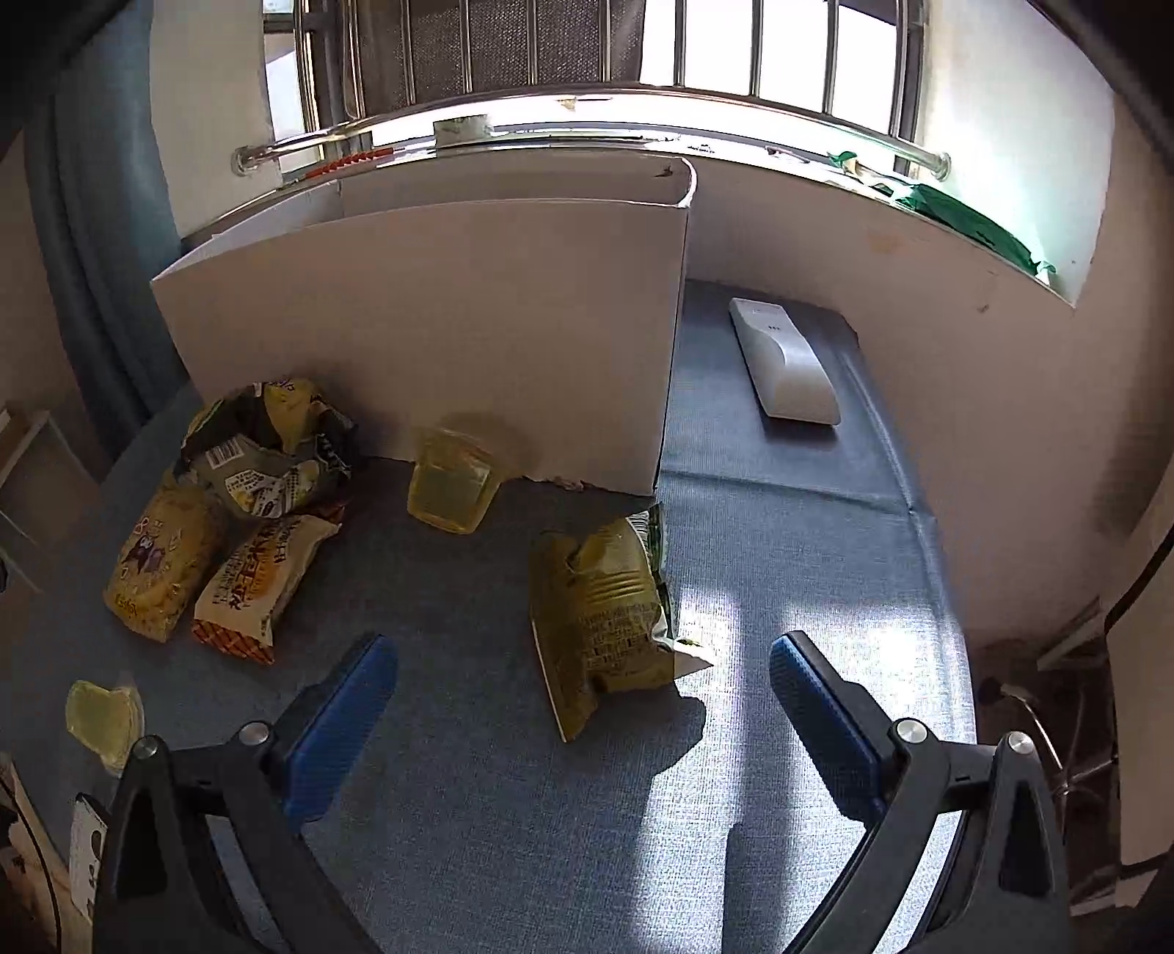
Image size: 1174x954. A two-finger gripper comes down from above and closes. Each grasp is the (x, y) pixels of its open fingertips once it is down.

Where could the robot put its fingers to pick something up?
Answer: [[503, 644], [689, 605]]

